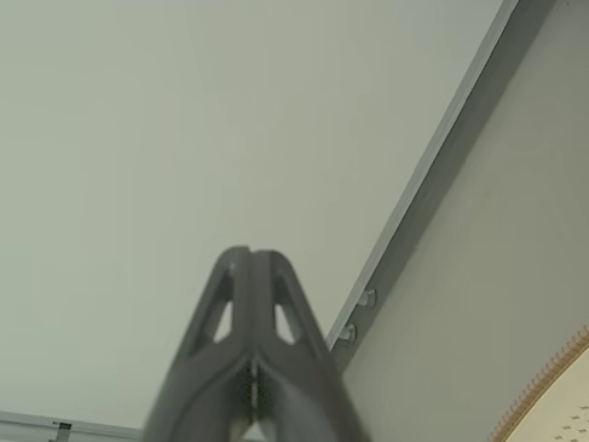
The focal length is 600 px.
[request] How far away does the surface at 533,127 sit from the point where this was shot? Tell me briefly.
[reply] From where the picture was taken, the surface at 533,127 is about 0.783 m away.
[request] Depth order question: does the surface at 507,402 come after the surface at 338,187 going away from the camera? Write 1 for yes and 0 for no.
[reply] 0
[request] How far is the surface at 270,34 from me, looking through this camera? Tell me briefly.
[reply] From the viewpoint of this photo, the surface at 270,34 is 0.743 m away.
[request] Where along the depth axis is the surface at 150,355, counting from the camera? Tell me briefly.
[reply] Measured from the camera, the surface at 150,355 is 0.996 m away.
